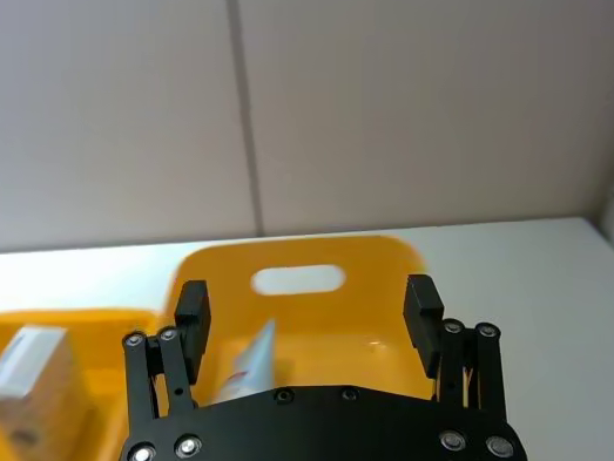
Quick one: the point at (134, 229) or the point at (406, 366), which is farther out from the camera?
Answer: Of the point at (406, 366) and the point at (134, 229), the one with the larger depth is the point at (134, 229).
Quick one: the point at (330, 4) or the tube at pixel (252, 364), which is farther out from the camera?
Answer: Of the tube at pixel (252, 364) and the point at (330, 4), the one with the larger depth is the point at (330, 4).
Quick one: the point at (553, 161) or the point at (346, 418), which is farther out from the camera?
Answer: Of the point at (346, 418) and the point at (553, 161), the one with the larger depth is the point at (553, 161).
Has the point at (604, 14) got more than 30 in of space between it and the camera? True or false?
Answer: false
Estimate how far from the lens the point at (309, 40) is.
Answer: The point at (309, 40) is at a depth of 17.3 in.
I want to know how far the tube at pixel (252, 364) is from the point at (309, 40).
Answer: Taking depth into account, the tube at pixel (252, 364) and the point at (309, 40) are 11.8 in apart.
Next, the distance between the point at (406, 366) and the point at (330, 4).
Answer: The distance separating the point at (406, 366) and the point at (330, 4) is roughly 13.0 in.
